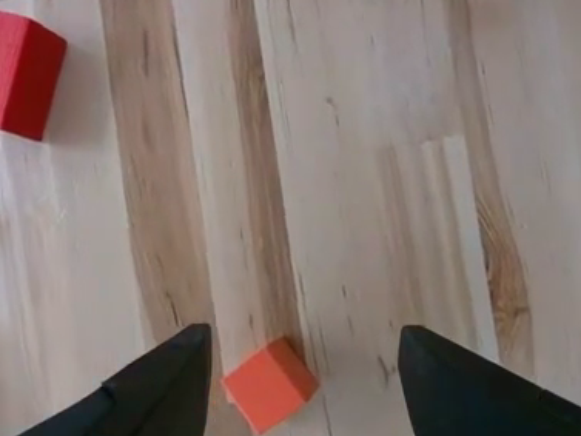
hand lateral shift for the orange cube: Left: 1.0cm
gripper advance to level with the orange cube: 9.0cm
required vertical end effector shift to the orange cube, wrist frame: Down: 6.9cm
